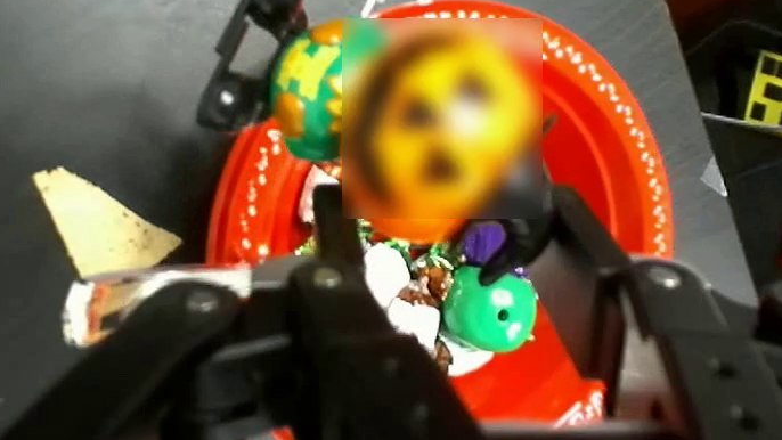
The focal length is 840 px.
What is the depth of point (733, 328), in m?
0.112
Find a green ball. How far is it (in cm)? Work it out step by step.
Location: (488, 311)
Opposite edges: (443, 301), (534, 319)
Size in the image = √((534 − 443)² + (319 − 301)²) = 93 px
Real size ≈ 3.3 cm
Distance from the camera = focal length × real size ÷ size in the image = 840 × 3.3 ÷ 93 = 29.8 cm
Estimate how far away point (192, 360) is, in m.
0.107
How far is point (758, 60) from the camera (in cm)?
127.3
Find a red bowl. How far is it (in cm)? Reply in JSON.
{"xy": [599, 149], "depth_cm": 31.1}
